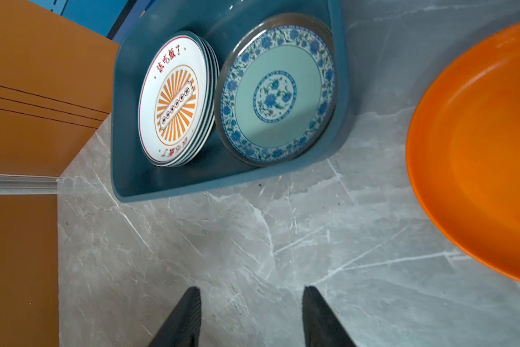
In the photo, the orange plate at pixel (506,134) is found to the right of the gripper.
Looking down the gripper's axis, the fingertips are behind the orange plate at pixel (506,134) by 85 millimeters.
